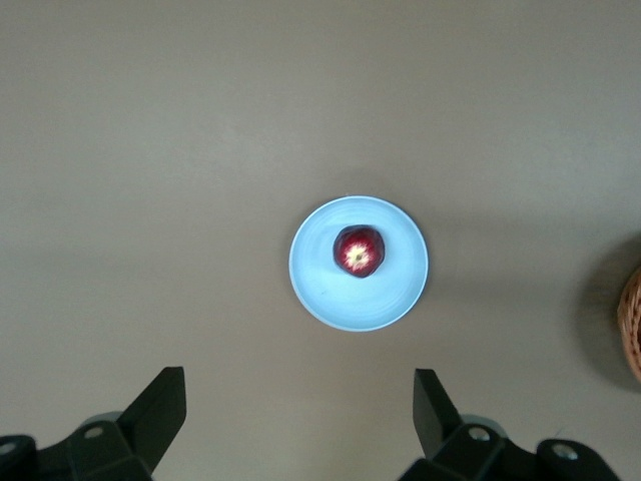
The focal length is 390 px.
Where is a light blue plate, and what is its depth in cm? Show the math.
Pixel: (351, 303)
Endpoints: (289, 264), (428, 264)
Apparent size = 428 - 289 = 139 px
True size ≈ 20.2 cm
Depth = focal length · true size / apparent size = 390 · 20.2 / 139 = 56.7 cm
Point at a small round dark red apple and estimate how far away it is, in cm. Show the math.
Pixel: (359, 248)
Endpoints: (359, 225), (359, 277)
Apparent size = 277 - 225 = 52 px
True size ≈ 6.8 cm
Depth = focal length · true size / apparent size = 390 · 6.8 / 52 = 51.0 cm
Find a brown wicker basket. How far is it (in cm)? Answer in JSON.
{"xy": [626, 311], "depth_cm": 50.7}
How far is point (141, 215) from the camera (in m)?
0.610
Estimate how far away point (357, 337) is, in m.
0.610
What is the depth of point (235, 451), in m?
0.663
